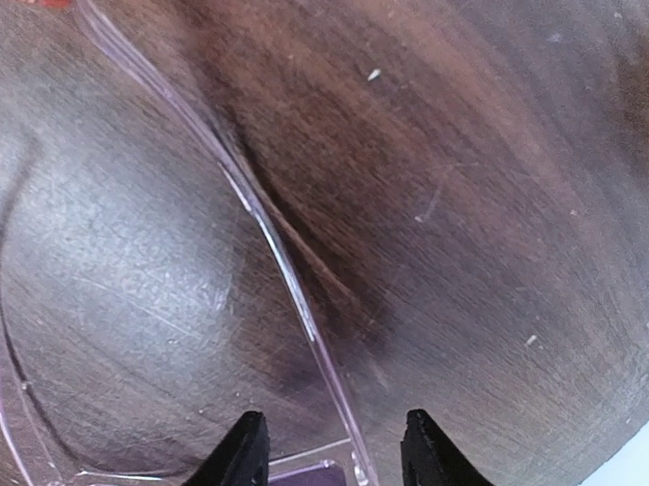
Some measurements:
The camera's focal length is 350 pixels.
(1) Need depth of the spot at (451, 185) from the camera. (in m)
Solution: Roughly 0.087 metres.
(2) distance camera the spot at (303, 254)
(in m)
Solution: About 0.089 metres.
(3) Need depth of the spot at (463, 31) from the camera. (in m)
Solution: Looks like 0.071 metres.
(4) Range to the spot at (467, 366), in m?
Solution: Maybe 0.113 metres.
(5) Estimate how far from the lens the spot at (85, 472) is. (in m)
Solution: That's 0.120 metres.
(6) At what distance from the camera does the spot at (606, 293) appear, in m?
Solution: 0.112 metres, roughly.
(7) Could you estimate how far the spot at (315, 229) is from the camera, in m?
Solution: About 0.087 metres from the camera.
